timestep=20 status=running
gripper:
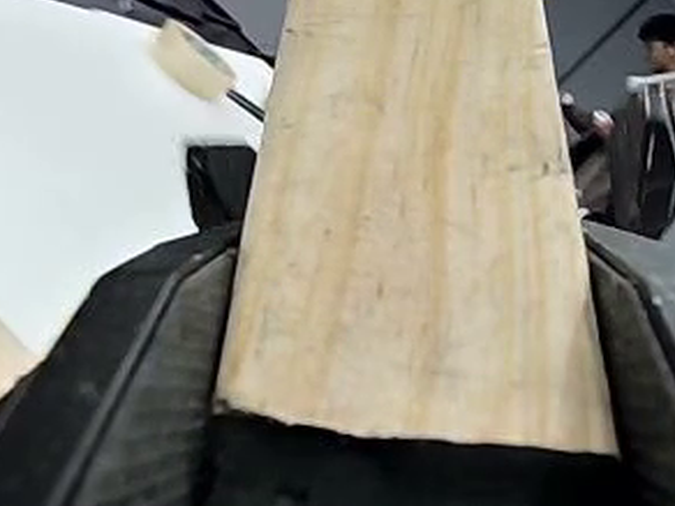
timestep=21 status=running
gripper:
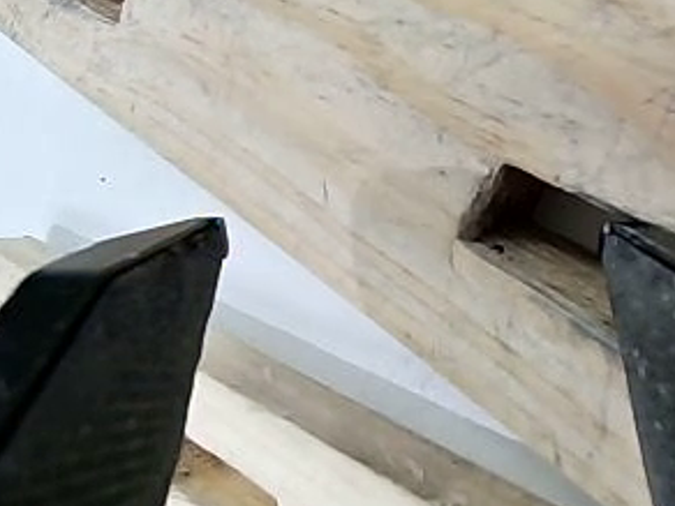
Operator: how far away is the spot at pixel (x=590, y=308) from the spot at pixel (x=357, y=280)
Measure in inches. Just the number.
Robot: 1.7
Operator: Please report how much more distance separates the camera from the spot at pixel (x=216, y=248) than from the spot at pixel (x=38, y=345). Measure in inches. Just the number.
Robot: 1.2
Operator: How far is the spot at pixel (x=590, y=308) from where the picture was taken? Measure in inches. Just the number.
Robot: 3.9
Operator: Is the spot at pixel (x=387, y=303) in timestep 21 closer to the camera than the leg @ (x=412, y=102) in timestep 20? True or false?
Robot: False
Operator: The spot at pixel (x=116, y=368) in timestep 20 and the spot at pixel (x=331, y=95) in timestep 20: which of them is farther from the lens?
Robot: spot at pixel (x=331, y=95) in timestep 20
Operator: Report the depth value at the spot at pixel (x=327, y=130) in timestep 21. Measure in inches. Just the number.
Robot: 5.1
